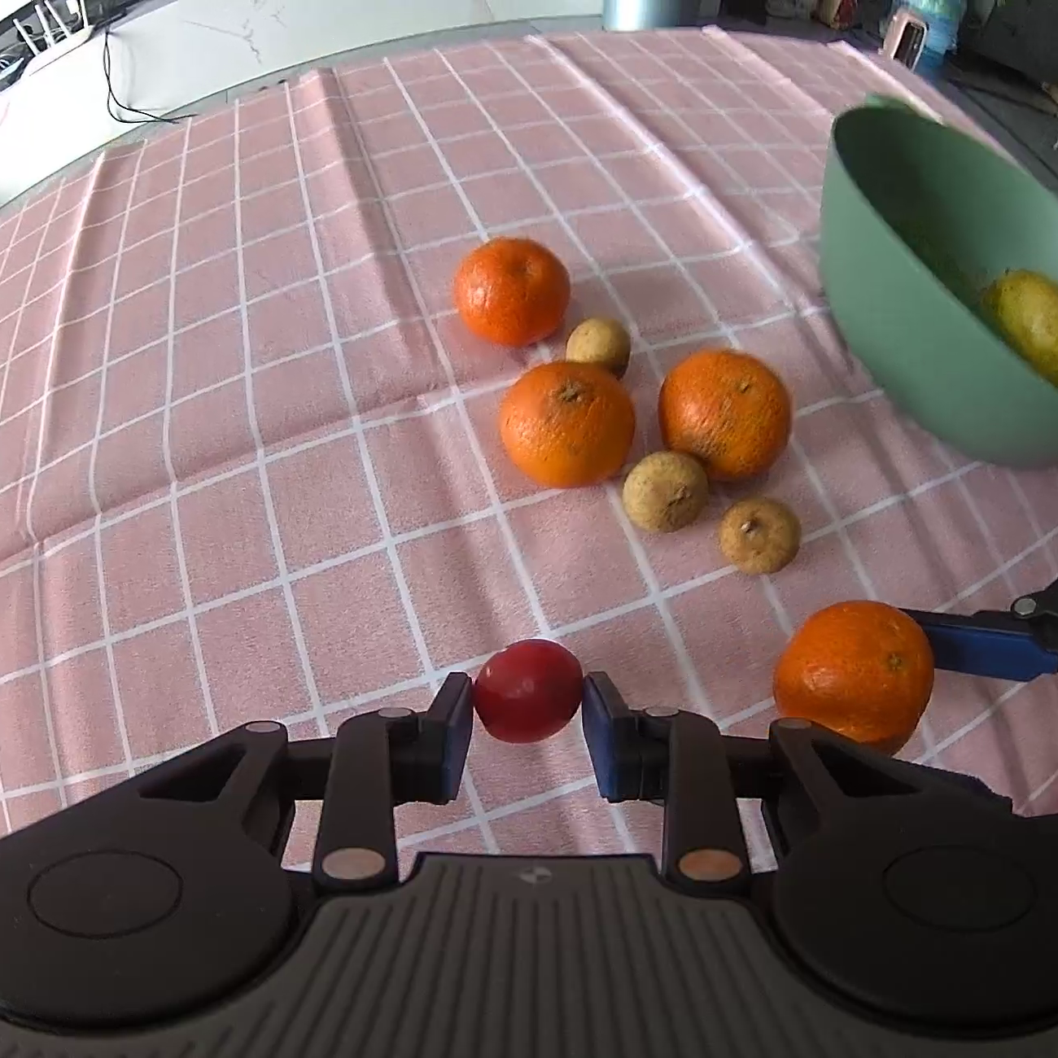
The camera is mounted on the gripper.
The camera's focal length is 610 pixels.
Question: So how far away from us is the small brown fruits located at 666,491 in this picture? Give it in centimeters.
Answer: 18.3 cm.

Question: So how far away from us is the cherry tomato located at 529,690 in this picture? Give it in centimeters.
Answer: 14.7 cm.

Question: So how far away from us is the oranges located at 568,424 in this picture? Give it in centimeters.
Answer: 18.0 cm.

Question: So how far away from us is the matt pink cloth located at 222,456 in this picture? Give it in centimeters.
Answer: 20.7 cm.

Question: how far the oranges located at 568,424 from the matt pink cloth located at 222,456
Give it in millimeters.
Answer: 131 mm.

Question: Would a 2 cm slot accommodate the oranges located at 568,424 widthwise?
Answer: No.

